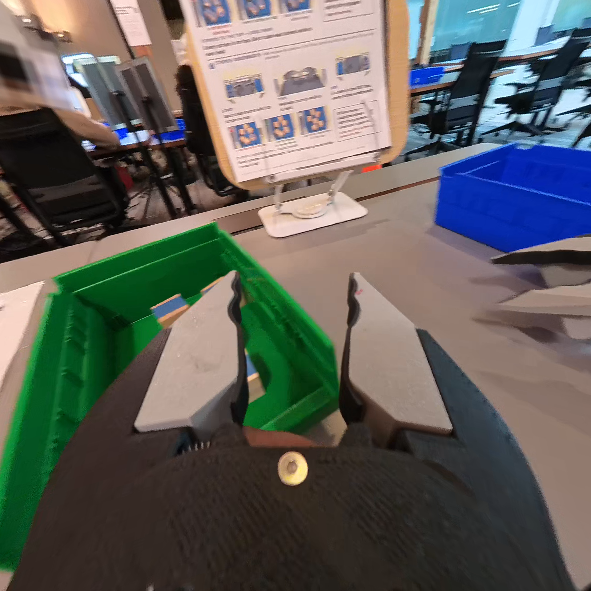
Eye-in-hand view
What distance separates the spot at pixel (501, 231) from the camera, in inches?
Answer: 15.2 inches
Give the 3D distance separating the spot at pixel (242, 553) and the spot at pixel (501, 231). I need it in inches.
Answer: 19.7 inches
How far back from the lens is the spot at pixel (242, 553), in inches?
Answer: 1.6 inches
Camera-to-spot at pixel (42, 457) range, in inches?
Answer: 6.6 inches
